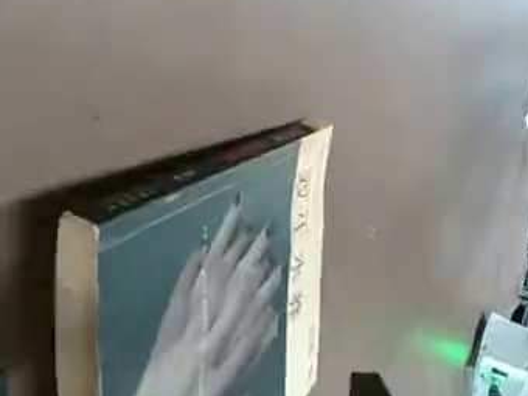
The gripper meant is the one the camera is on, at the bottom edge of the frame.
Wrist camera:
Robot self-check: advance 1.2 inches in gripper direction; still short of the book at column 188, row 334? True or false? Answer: true
